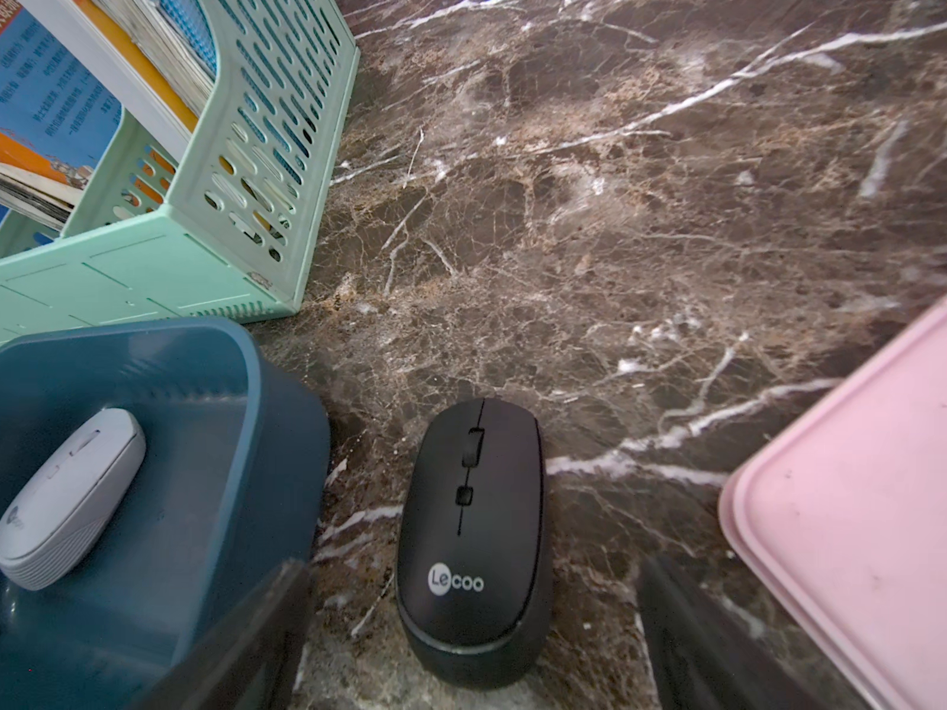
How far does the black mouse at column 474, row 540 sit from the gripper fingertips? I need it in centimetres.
4.7
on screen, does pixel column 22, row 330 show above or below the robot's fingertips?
Above.
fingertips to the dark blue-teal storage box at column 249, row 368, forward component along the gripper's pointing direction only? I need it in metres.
0.077
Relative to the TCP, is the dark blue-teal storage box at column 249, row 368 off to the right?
No.
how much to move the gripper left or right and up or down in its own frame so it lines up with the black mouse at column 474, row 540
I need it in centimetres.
right: 0.1, then down: 2.9
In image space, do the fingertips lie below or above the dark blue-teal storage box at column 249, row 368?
Below.
